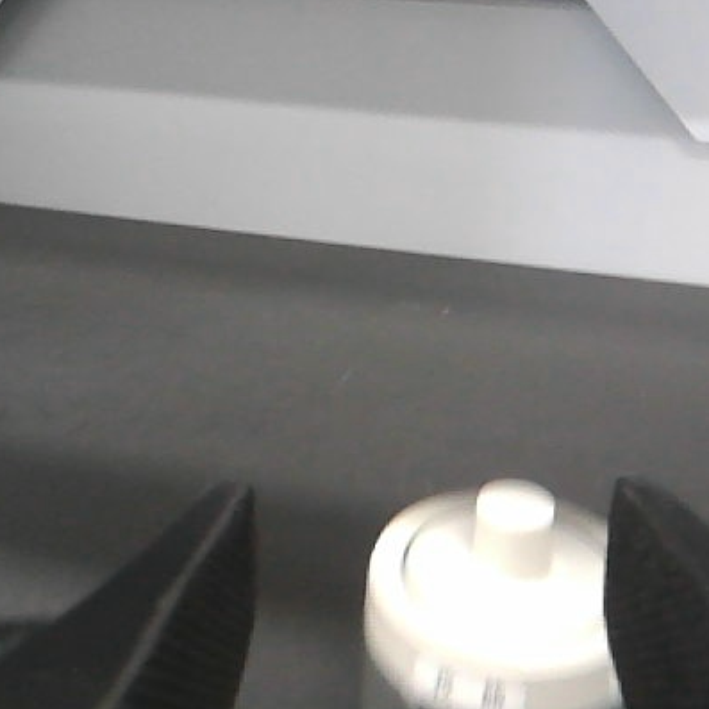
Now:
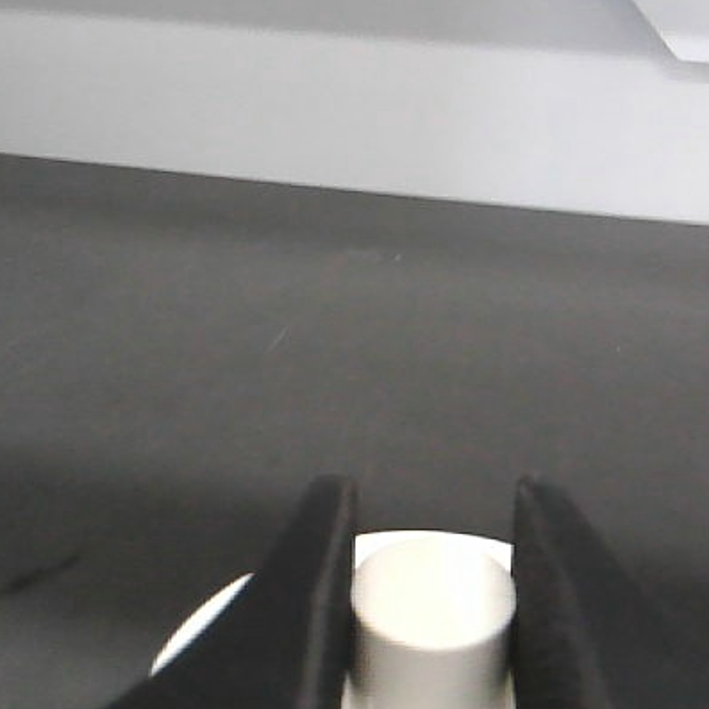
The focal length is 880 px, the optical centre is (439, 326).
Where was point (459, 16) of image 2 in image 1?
[503, 100]
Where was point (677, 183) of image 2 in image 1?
[698, 249]
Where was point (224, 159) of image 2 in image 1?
[287, 221]
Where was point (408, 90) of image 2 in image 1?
[455, 163]
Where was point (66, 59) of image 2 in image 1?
[152, 132]
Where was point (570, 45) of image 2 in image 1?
[601, 126]
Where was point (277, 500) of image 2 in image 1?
[355, 508]
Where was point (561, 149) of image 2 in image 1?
[592, 217]
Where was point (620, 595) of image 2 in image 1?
on the gripper
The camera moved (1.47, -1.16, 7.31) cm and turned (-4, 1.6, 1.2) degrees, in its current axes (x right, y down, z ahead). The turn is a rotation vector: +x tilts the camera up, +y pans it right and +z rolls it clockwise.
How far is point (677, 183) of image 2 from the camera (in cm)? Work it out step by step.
Match in image 1: (698, 249)
Lens distortion: small
Without the rotation = (698, 249) rotated by (4, -1.6, -1.2) degrees = (671, 182)
Shift in x = 671 - 677 = -6 px, too small to triangulate
Depth by eye ≈ 71.5 cm
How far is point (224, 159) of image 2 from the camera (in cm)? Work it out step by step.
Match in image 1: (287, 221)
Lens distortion: small
Without the rotation = (287, 221) rotated by (4, -1.6, -1.2) degrees = (257, 161)
Shift in x = 257 - 224 = 33 px
Pixels from centre = 257 - 439 = -182 px
Depth = (focal length · move right - pixels from centre · move ahead) / shift = (880 · 1.47 - (-182) · 7.31) / 33 = (1293.6 - (-1330.42)) / 33 = 2624.02 / 33 = 79.5 cm
